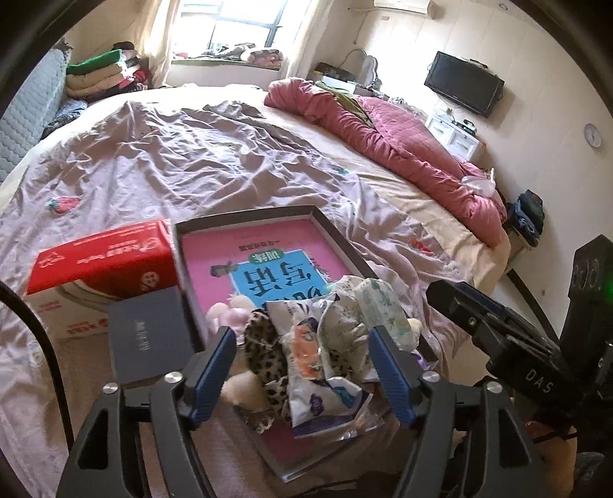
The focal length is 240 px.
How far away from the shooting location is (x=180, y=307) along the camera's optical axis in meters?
0.175

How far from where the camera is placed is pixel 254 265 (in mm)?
298

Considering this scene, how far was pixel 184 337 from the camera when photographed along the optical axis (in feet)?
0.531

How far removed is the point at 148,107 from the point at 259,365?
0.818 metres

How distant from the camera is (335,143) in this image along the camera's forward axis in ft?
2.646

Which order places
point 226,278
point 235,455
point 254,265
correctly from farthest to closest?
point 254,265 > point 226,278 > point 235,455

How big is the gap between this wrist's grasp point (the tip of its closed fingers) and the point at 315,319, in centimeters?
6.5

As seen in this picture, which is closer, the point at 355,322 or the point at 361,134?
the point at 355,322

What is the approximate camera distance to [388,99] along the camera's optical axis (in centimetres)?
208.8

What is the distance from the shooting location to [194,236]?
28.8cm

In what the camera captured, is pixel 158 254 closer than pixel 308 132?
Yes

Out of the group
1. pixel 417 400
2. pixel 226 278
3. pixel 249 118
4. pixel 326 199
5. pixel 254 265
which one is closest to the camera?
pixel 417 400

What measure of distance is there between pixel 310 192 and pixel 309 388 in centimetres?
40.3

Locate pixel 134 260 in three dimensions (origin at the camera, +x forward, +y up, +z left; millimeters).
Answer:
(165, 6, 146)

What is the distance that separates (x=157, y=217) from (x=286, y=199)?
0.762ft

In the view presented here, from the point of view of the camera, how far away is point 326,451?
0.527 ft

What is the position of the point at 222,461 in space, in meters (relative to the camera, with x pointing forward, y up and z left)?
(0.143, -0.168, 0.070)

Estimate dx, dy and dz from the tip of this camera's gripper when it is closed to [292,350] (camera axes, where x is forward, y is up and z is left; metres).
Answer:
(0.034, -0.025, 0.008)

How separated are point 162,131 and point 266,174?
0.388m

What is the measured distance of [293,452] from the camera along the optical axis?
0.161 m

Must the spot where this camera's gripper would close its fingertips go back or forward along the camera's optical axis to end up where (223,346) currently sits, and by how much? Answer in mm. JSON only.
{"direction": "back", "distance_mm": 30}

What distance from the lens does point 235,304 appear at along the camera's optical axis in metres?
0.211

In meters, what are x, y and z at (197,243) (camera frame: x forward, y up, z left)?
(0.284, 0.031, 0.139)

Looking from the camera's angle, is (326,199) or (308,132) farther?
(308,132)

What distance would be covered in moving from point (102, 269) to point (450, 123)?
2386mm

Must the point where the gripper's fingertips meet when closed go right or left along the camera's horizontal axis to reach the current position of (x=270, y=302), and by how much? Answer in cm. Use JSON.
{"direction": "left", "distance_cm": 2.7}

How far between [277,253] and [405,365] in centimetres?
26.1
